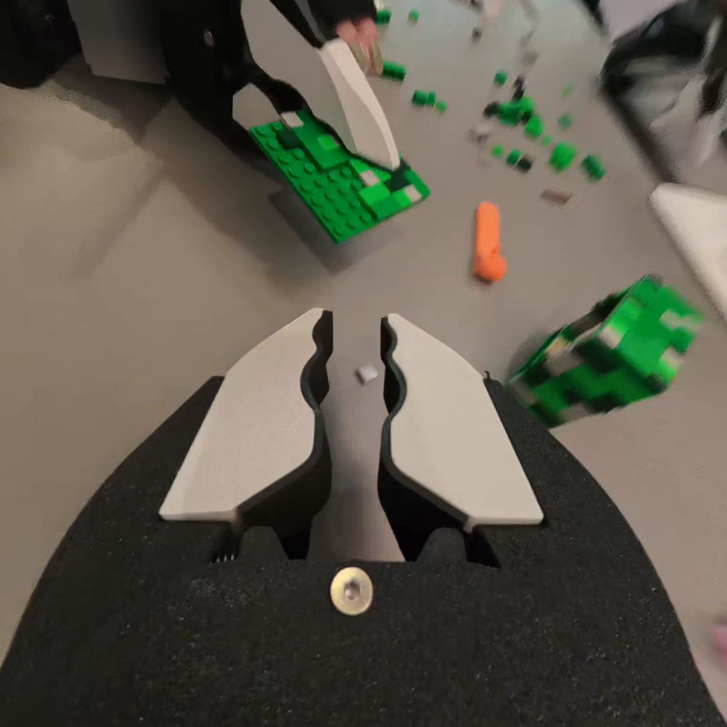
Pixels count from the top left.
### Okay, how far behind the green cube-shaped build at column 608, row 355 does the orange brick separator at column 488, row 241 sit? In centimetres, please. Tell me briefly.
9.0 cm behind.

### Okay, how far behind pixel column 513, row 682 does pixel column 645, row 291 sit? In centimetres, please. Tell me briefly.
12.7 cm behind.

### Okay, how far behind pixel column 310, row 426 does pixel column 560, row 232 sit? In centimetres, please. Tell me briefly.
20.4 cm behind.

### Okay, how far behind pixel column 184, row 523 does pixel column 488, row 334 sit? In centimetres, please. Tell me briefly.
15.5 cm behind.

